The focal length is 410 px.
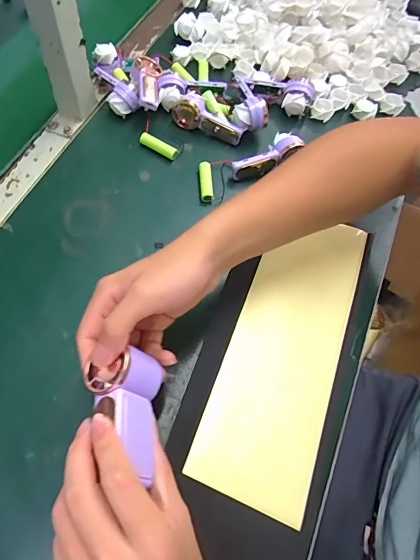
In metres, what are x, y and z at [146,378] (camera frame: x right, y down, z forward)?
(-0.048, 0.073, 0.312)

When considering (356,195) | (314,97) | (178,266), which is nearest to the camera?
(178,266)

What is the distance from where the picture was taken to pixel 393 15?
634 millimetres

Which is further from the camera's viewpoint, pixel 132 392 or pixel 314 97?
pixel 314 97

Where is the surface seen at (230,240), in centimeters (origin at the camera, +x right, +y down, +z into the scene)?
(1.5, -3.2, 32.4)

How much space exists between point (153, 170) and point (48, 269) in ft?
0.570

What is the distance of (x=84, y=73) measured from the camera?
1.527 feet

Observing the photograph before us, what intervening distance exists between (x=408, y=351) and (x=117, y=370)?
0.767 m

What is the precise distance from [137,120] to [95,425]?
38.0 cm

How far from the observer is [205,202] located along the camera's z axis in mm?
473

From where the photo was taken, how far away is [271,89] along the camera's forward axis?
534 mm

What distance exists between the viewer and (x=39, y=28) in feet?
1.320

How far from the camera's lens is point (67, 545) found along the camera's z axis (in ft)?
0.778

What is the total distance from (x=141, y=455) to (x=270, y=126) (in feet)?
1.413

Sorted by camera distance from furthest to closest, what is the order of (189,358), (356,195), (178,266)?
(189,358) → (356,195) → (178,266)

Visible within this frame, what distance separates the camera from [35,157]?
48.2 cm

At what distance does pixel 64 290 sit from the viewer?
41.2cm

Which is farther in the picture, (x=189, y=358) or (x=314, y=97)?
(x=314, y=97)

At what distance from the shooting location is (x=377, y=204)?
1.278 ft

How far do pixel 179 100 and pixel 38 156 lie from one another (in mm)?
190

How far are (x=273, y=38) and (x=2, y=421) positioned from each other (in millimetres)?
586

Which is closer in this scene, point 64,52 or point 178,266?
point 178,266

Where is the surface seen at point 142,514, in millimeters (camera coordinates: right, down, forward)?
(-37, 125, 232)
